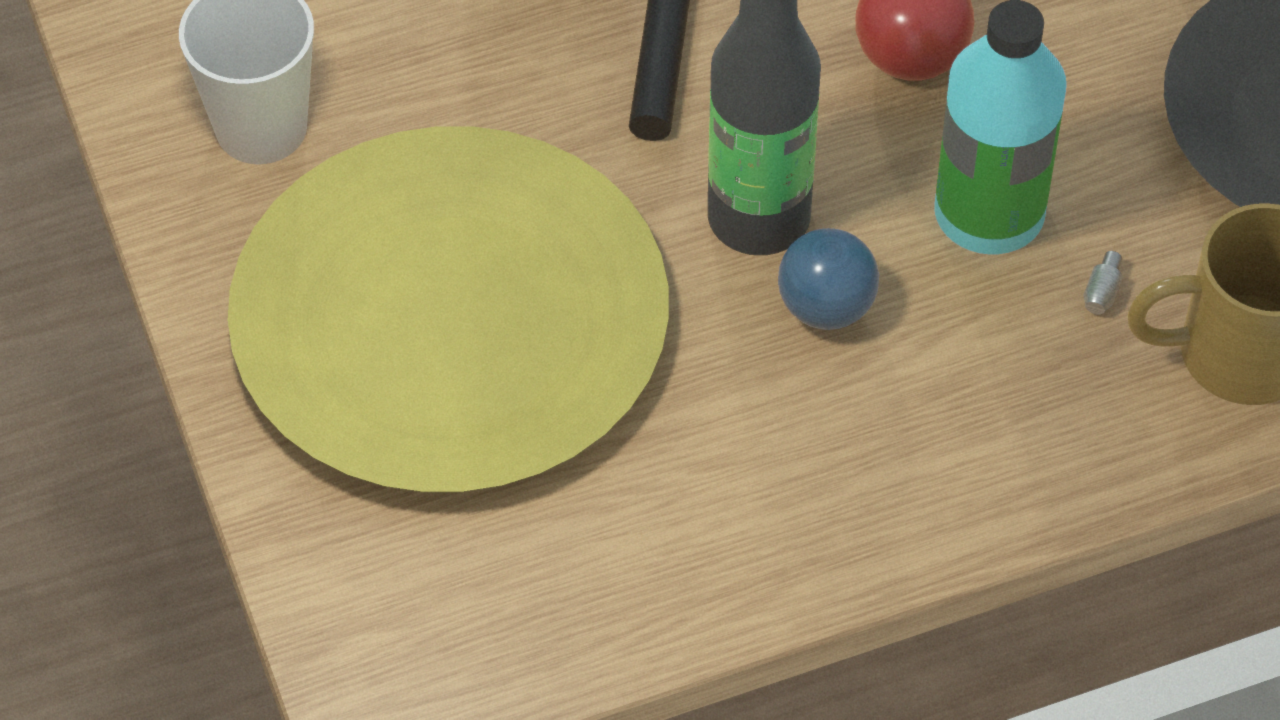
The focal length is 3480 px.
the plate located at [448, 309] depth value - 2.0 m.
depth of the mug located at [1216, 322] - 1.9 m.
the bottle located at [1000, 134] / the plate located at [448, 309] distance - 0.3 m.
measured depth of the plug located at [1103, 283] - 2.0 m.
